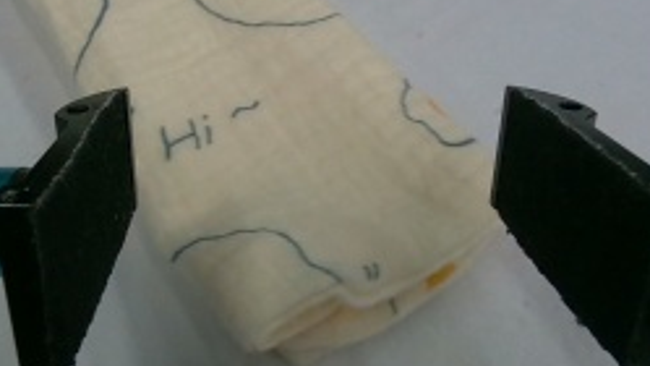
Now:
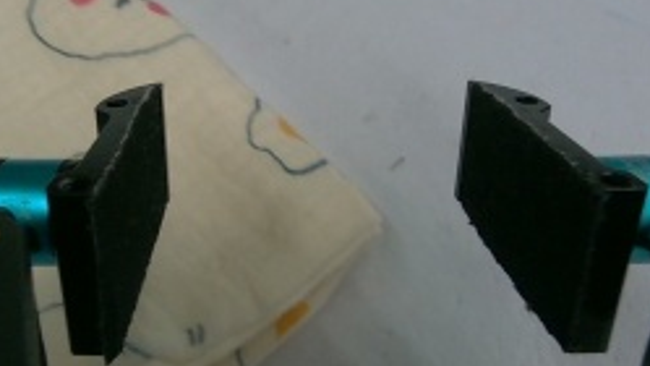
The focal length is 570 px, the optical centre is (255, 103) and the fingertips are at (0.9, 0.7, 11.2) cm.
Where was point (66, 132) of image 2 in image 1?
[227, 87]
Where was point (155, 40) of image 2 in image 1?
[310, 16]
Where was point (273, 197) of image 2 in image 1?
[429, 163]
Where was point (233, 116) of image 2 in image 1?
[388, 90]
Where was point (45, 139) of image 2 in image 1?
[208, 92]
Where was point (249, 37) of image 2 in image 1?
[386, 26]
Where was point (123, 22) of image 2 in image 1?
out of view
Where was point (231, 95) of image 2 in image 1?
[384, 71]
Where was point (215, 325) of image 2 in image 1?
[388, 266]
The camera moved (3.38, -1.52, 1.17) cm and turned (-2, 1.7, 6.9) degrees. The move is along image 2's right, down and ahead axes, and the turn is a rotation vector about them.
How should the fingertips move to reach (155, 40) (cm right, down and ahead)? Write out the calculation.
Same point in image 1: (310, 16)
Lens distortion: small
With the camera's turn undone = (310, 16) rotated by (2, -1.7, -6.9) degrees = (281, -9)
Shift in x = 281 - 155 = 126 px
Pixels from centre = 281 - 255 = 26 px
Depth = (focal length * move right - pixels from centre * move ahead) / shift = (570 * 3.38 - 26 * 1.17) / 126 = (1926.6 - 30.42) / 126 = 1896.18 / 126 = 15.0 cm
Right of the camera = (x - centre x) * depth / focal length = (155 - 255) * 15.0 / 570 = -2.6 cm
Down from the camera = (y - centre y) * depth / focal length = (40 - 103) * 15.0 / 570 = -1.7 cm
From the fingertips = (right, down, depth) - fingertips = (-2.6, -1.7, 15.0) - (0.9, 0.7, 11.2) = (-3.5, -2.4, 3.8) cm
Would the fingertips close on that exact spot? no
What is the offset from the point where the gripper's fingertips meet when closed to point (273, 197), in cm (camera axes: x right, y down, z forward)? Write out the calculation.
Same point in image 1: (429, 163)
Lens distortion: small
With the camera's turn undone = (429, 163) rotated by (2, -1.7, -6.9) degrees = (415, 122)
Shift in x = 415 - 273 = 142 px
Pixels from centre = 415 - 255 = 160 px
Depth = (focal length * move right - pixels from centre * move ahead) / shift = (570 * 3.38 - 160 * 1.17) / 142 = (1926.6 - 187.2) / 142 = 1739.4 / 142 = 12.2 cm
Right of the camera = (x - centre x) * depth / focal length = (273 - 255) * 12.2 / 570 = 0.4 cm
Down from the camera = (y - centre y) * depth / focal length = (197 - 103) * 12.2 / 570 = 2.0 cm
From the fingertips = (right, down, depth) - fingertips = (0.4, 2.0, 12.2) - (0.9, 0.7, 11.2) = (-0.5, 1.3, 1.0) cm
Would the fingertips close on that exact spot? maybe
